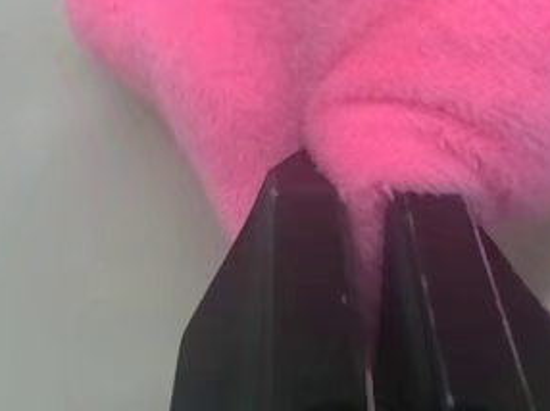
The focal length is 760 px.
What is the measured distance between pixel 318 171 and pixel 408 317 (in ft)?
0.061

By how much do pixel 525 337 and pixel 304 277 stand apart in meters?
0.019

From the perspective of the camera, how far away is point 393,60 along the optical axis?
3.09 inches

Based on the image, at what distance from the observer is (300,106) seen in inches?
3.65

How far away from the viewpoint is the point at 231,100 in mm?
98

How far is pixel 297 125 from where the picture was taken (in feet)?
0.307

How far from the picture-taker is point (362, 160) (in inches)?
2.97

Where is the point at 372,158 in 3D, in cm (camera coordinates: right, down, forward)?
(1.0, -0.5, 7.5)

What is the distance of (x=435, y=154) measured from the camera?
74 millimetres

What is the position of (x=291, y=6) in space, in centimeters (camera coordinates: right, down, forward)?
(0.2, -2.5, 9.3)

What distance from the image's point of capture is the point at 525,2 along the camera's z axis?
0.247 feet

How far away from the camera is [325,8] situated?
88 millimetres

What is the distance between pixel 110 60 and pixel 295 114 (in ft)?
0.118

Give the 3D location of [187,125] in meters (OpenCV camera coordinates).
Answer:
(-0.012, -0.011, 0.105)

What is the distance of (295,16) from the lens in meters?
0.093
